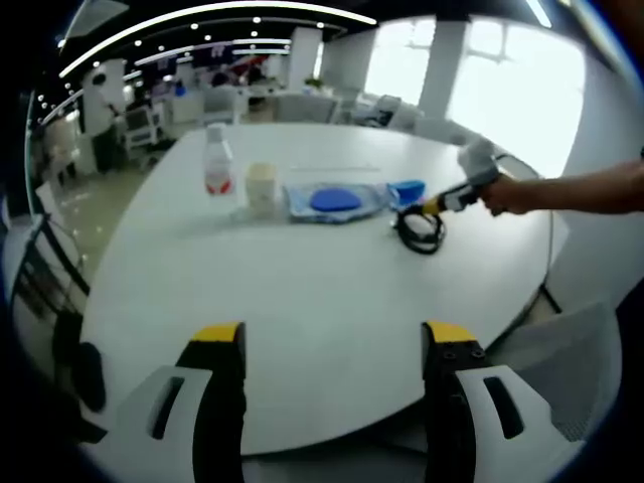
foreground pick, the cup at (261, 185) vs the blue packet at (337, 199): The cup.
depth of the bottle at (217, 166): 11.2 inches.
real distance the cup at (261, 185) to the blue packet at (337, 199): 6.3 inches.
distance from camera to point (333, 303): 10.8 inches.
